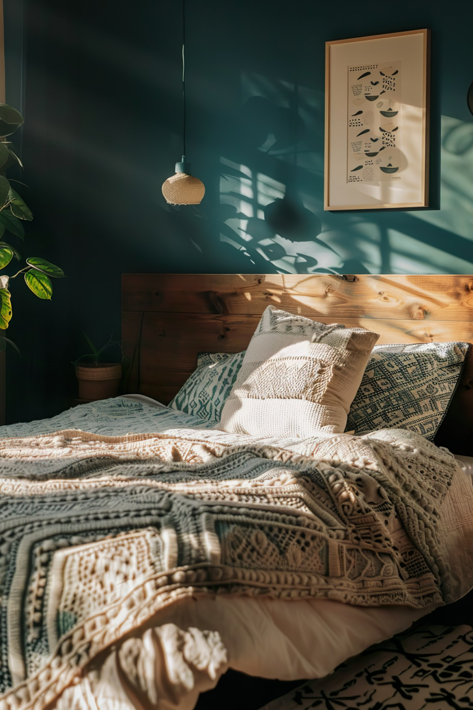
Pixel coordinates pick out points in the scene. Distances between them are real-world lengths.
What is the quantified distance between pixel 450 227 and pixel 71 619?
7.37 feet

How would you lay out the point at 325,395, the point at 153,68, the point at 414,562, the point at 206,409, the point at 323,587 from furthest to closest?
the point at 153,68, the point at 206,409, the point at 325,395, the point at 414,562, the point at 323,587

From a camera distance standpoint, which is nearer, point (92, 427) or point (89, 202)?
point (92, 427)

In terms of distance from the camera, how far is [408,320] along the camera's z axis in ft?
8.84

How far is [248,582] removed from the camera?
117 centimetres

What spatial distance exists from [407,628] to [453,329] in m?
1.36

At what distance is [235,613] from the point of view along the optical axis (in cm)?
112

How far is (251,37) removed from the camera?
3023 millimetres

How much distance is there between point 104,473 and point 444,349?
4.99 feet

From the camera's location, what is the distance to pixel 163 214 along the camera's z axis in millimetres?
3291

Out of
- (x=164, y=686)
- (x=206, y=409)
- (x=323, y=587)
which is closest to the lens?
(x=164, y=686)

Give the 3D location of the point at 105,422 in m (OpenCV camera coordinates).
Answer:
(-0.51, 0.26, 2.46)

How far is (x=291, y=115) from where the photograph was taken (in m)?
2.96

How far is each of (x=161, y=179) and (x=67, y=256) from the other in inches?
27.7

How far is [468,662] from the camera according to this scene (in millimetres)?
1731

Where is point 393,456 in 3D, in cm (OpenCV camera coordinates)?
(44, 29, 179)

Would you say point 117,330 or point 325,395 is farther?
point 117,330

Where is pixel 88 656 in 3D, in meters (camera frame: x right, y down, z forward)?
(-0.23, 0.46, 0.98)

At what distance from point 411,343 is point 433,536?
113cm

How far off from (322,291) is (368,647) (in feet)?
5.44

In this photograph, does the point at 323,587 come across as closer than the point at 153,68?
Yes

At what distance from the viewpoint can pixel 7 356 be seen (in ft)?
11.9

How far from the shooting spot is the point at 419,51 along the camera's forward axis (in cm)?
267
